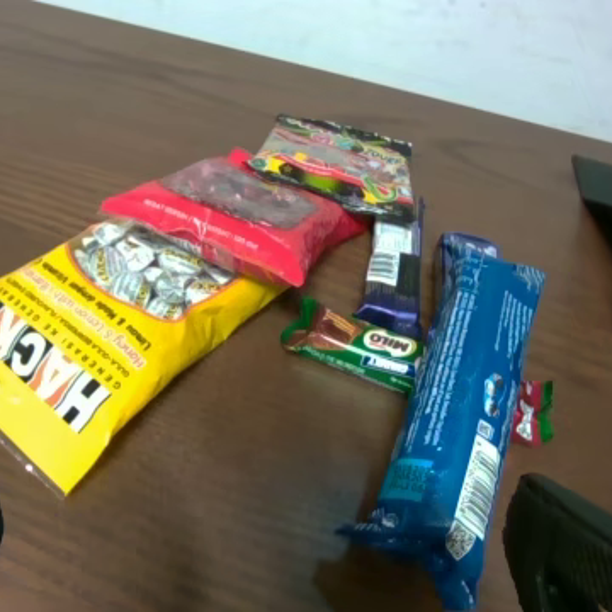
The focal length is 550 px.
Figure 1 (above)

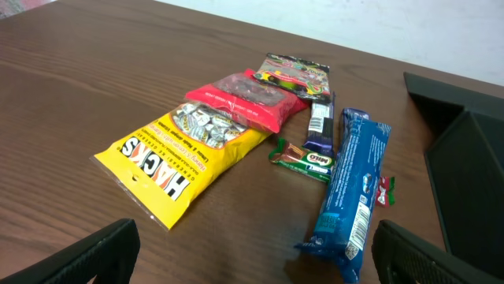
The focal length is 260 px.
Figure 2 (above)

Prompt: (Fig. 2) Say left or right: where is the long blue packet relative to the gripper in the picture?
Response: right

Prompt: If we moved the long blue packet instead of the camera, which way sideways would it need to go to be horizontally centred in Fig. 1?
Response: left

